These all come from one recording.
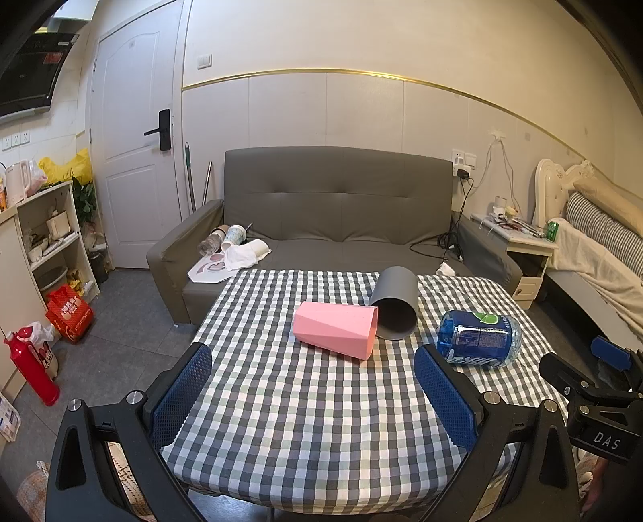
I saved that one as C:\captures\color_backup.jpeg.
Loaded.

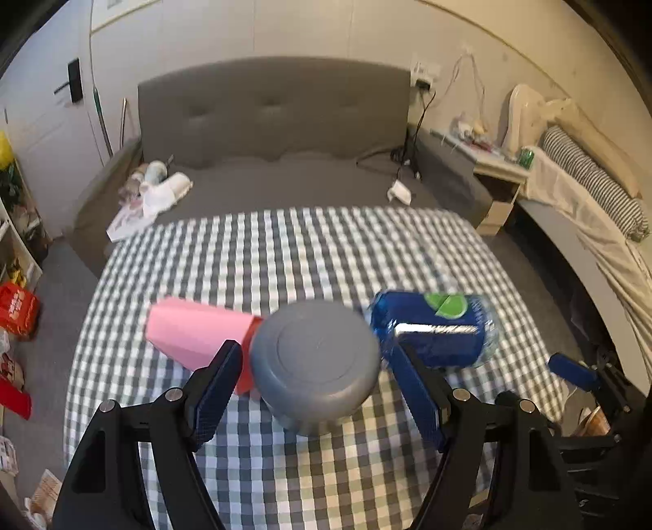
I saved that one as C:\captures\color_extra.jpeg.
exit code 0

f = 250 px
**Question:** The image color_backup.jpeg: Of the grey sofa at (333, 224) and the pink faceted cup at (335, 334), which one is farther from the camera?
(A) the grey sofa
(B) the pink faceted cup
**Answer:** (A)

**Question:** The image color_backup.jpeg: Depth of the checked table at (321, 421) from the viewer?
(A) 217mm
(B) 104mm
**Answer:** (A)

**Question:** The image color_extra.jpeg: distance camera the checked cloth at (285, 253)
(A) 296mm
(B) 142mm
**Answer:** (A)

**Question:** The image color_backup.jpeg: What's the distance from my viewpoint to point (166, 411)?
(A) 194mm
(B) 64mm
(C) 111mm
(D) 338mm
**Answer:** (B)

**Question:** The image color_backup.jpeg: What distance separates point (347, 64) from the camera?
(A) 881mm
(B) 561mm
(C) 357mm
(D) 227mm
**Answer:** (A)

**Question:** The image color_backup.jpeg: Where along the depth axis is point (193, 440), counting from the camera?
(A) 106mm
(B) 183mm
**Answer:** (B)

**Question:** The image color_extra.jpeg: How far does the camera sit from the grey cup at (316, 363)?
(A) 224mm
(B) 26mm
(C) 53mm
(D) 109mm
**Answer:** (D)

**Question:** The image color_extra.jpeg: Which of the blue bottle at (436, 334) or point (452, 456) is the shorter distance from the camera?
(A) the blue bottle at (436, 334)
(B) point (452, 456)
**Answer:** (B)

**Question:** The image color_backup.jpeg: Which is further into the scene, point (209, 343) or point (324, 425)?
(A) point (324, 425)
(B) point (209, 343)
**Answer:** (B)

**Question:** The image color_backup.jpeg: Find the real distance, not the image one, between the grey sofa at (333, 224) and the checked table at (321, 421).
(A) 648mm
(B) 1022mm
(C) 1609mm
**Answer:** (B)

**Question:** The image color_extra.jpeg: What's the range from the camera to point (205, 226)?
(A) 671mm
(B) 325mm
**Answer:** (B)

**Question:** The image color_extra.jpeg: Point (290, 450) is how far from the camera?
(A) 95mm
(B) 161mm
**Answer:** (B)

